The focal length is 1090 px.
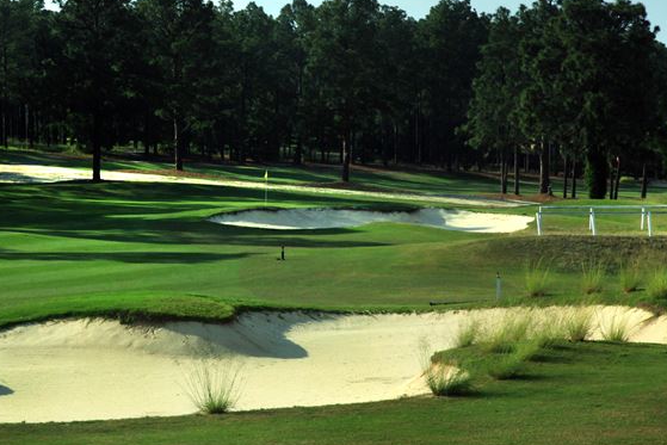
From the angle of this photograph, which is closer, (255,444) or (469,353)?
(255,444)

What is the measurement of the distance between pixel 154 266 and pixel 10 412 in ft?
57.9

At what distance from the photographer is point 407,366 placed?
20.8m

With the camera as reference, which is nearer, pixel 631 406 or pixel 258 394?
pixel 631 406

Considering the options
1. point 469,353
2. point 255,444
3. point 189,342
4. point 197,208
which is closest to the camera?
point 255,444

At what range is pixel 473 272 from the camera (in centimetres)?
3217

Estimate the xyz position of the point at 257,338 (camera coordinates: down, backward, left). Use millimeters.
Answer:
(2380, -22349, 1572)

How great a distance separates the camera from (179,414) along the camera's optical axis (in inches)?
628

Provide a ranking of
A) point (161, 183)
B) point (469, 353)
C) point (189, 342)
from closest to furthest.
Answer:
point (469, 353) → point (189, 342) → point (161, 183)

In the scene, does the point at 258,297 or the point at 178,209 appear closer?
the point at 258,297

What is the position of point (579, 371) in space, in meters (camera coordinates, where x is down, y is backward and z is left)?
(2.18, -16.27, -3.57)

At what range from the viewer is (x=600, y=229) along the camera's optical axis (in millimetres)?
43027

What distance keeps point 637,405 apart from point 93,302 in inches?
506

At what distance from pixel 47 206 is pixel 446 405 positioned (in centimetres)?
4768

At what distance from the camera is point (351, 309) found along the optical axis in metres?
25.1

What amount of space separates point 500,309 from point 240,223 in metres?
28.7

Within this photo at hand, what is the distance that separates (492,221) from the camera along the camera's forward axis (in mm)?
56606

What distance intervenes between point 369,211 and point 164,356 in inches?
1494

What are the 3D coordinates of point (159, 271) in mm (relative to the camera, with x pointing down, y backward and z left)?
(1492, -32857, 5300)

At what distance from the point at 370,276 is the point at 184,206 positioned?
28.4 meters

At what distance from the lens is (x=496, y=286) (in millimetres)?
27192

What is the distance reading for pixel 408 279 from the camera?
31.1 m

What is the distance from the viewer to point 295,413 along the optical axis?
13.8 m
